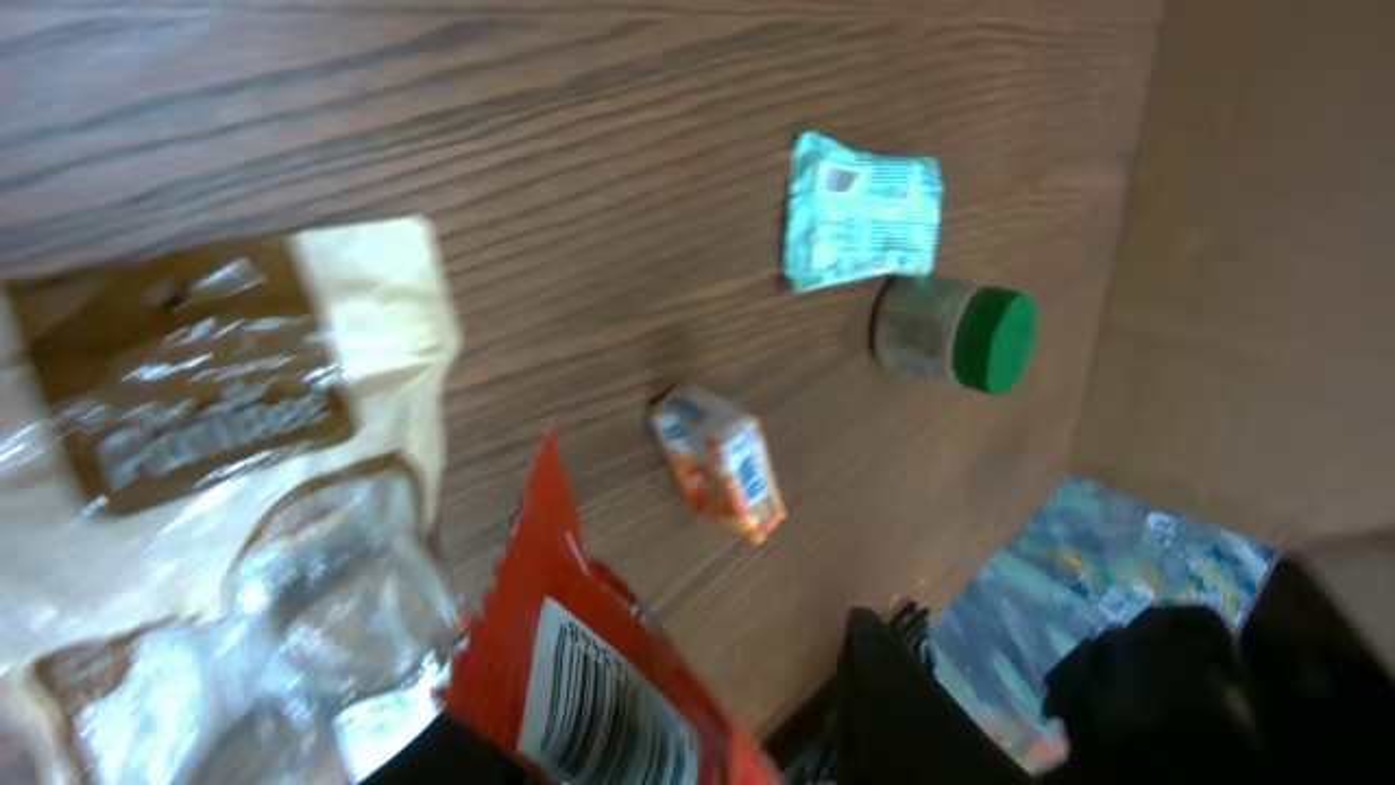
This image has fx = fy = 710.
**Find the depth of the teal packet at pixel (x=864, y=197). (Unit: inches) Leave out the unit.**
15.6

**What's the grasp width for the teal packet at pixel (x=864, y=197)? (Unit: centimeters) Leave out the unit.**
6.9

